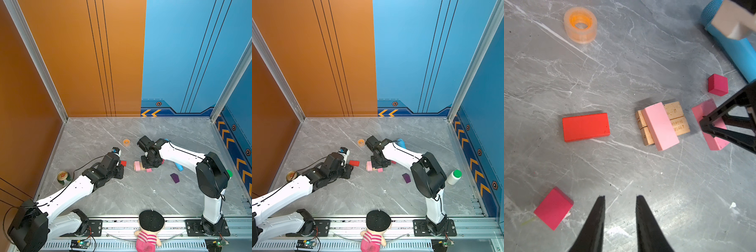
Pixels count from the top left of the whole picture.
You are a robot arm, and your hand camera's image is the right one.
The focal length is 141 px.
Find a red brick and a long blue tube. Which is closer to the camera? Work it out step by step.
Red brick: pixel (586, 126), depth ≈ 19.0 cm
Long blue tube: pixel (738, 50), depth ≈ 27.5 cm
Comparison: 19.0 < 27.5
Closer: red brick
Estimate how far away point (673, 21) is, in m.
0.30
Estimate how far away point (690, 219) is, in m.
0.20
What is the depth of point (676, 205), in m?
0.20
